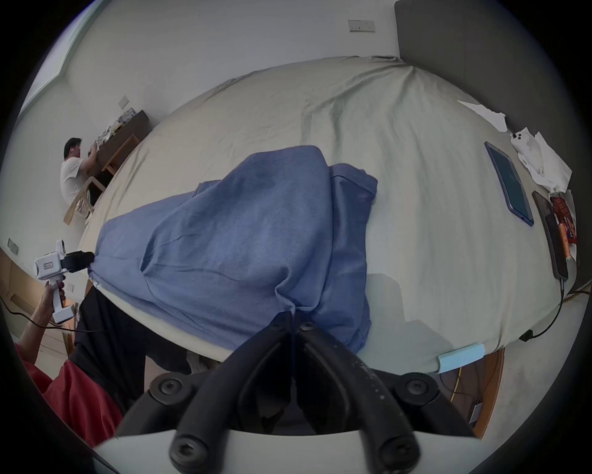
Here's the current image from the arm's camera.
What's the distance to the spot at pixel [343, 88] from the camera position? around 32.6 centimetres
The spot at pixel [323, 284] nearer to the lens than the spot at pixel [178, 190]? yep
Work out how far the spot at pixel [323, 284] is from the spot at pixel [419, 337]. around 9.0 centimetres
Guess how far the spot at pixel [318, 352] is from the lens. around 6.5 centimetres
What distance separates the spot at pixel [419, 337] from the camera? around 9.9 centimetres
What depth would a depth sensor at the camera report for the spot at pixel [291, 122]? around 27.1 centimetres
